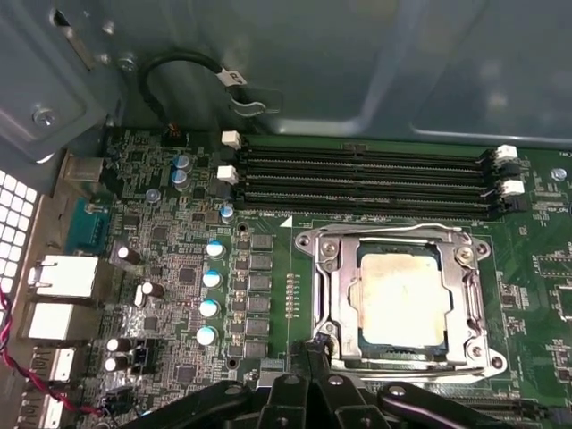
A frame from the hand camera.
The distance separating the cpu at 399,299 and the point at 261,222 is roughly 8.0 cm.
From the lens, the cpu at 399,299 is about 17.1 cm away.
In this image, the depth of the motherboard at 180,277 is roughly 17.8 cm.
